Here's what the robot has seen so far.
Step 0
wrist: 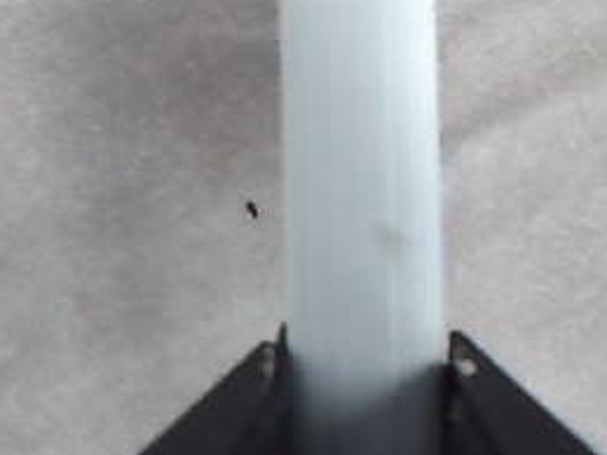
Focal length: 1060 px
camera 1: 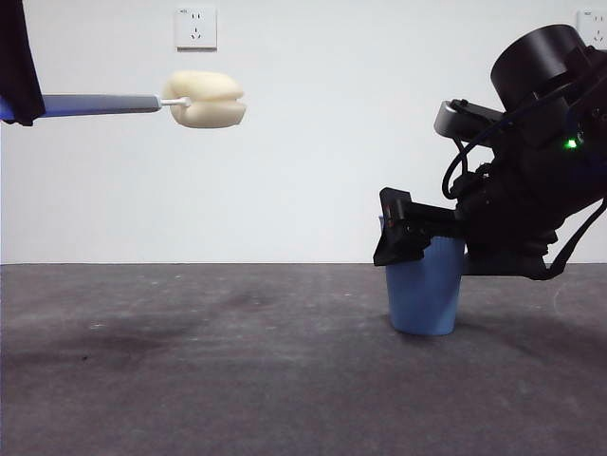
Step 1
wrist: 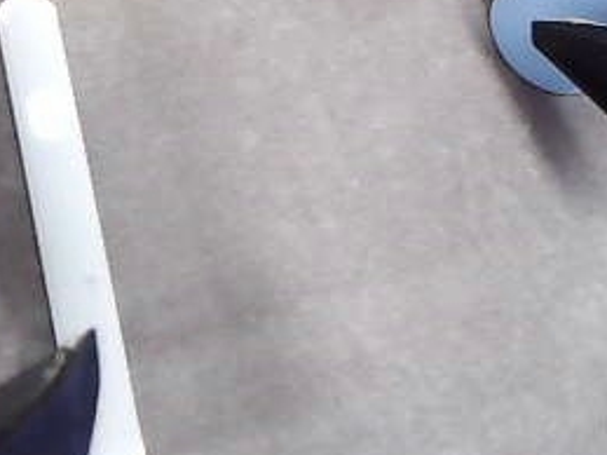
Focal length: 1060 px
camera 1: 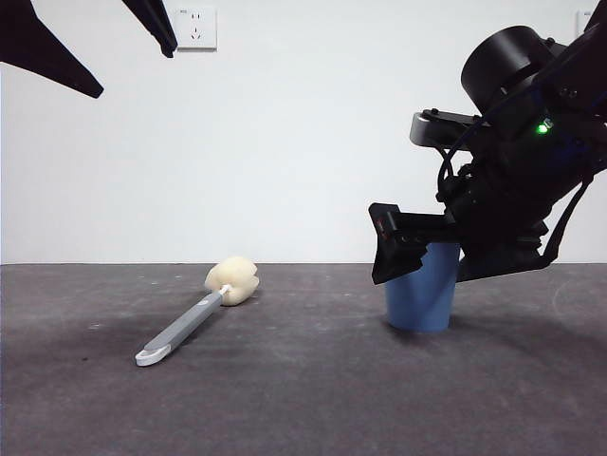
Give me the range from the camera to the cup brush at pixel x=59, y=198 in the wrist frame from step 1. 33.3 cm
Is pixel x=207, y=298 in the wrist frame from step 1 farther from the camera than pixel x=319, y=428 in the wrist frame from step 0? yes
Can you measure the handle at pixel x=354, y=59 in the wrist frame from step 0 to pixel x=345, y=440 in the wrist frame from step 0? 4.1 cm
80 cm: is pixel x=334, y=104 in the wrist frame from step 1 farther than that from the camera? no
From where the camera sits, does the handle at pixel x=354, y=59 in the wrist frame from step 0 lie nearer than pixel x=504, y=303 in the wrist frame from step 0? yes
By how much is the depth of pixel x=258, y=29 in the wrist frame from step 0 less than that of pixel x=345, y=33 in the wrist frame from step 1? 8.9 cm
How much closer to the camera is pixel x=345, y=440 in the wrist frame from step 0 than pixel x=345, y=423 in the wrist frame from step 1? 23.5 cm
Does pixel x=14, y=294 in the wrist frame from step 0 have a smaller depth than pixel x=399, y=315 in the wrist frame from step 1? yes
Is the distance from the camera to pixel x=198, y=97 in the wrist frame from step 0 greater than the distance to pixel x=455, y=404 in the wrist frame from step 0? yes
